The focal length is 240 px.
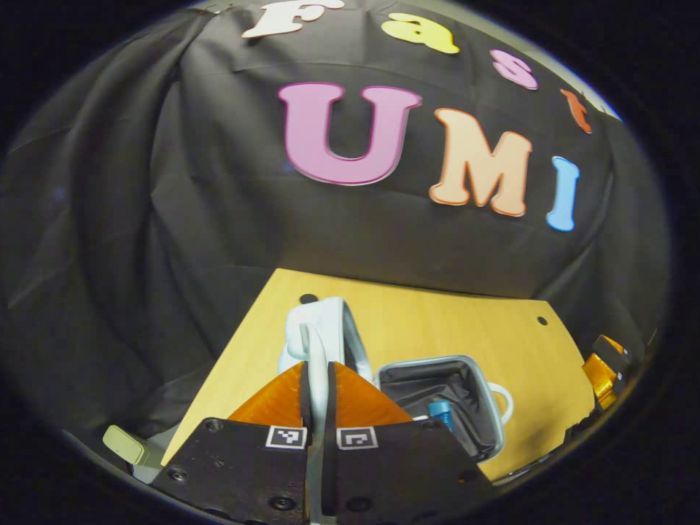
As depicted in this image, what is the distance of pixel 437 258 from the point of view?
68.6 cm

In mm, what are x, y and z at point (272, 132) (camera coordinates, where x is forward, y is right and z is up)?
(474, -182, 371)

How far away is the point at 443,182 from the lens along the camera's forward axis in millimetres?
546

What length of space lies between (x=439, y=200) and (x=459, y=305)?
1.269 ft

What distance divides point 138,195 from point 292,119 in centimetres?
48.4

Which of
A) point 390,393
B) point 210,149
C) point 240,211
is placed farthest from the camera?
point 240,211

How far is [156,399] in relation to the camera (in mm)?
454

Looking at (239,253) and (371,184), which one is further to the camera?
(239,253)

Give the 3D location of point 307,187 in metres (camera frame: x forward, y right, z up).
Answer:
(0.569, -0.107, 0.223)

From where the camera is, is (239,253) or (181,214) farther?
(239,253)

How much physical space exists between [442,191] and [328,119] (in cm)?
35.5

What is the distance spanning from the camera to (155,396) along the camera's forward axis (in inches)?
18.07

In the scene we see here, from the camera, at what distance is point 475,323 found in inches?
24.71

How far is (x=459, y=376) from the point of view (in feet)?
1.36

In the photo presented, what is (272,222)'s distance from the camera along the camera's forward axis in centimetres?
63.7

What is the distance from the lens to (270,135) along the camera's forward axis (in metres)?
0.48

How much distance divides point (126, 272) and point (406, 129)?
85.0 centimetres

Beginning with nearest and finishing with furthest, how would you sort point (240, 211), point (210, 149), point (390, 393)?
point (390, 393) < point (210, 149) < point (240, 211)

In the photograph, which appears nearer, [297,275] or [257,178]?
[257,178]

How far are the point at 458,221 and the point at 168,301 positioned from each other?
37.11 inches

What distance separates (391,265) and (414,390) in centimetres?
42.5

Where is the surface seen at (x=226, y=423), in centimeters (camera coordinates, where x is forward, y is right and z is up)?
(5.6, -4.2, -6.6)

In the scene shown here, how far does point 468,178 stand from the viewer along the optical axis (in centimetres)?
53.5
